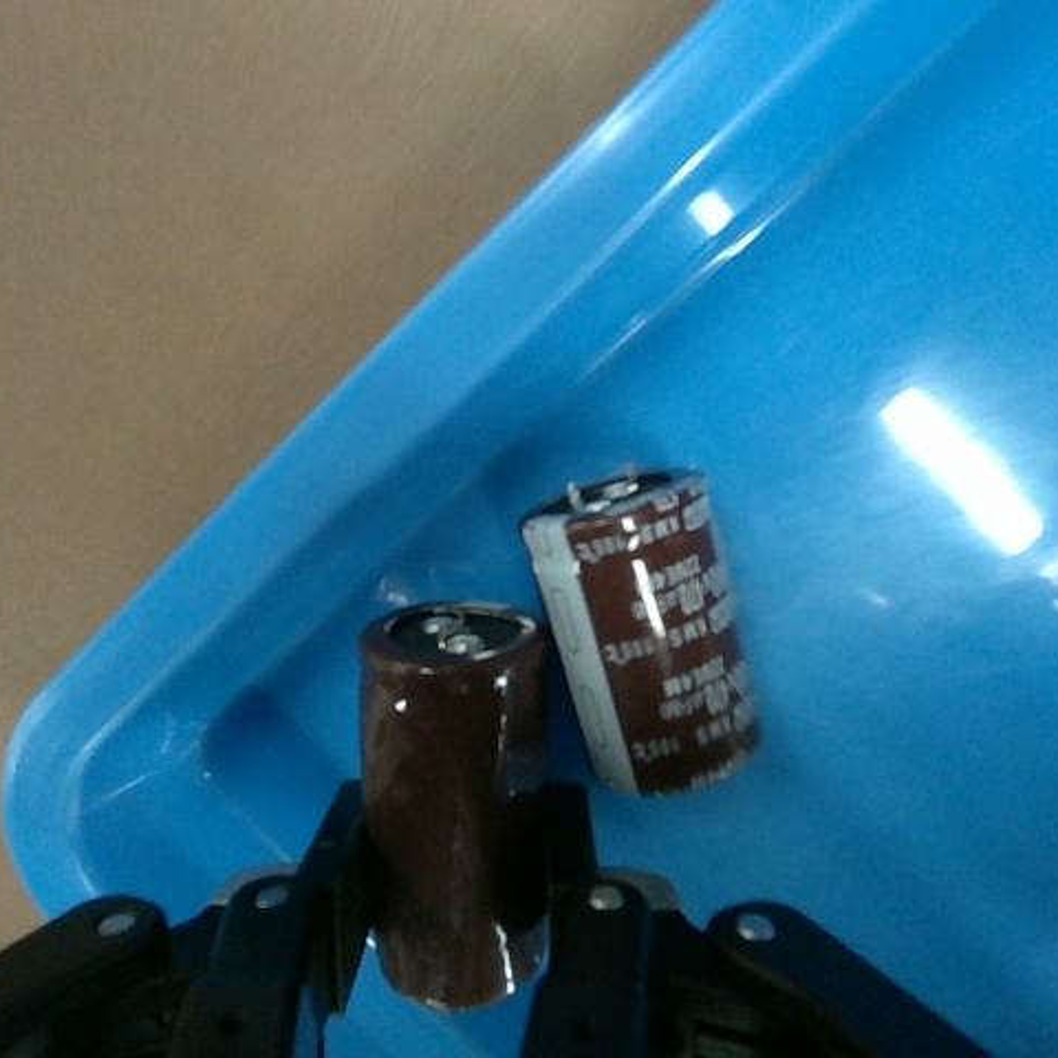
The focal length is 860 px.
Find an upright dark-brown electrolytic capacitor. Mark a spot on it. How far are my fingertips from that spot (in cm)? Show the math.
Where the fingertips would meet: at (460, 861), depth ≈ 16.4 cm
Upright dark-brown electrolytic capacitor: at (446, 807), depth ≈ 13.2 cm
Ahead = object depth − fingertip depth = 13.2 − 16.4 = -3.2 cm
Right of the fingertips ≈ 0.0 cm
Down from the fingertips ≈ -2.1 cm
Distance = √(ahead² + right² + down²) = √((-3.2)² + 0.0² + (-2.1)²) = 3.8 cm
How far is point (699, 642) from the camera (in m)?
0.136
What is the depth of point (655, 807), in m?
0.163
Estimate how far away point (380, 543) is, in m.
0.144
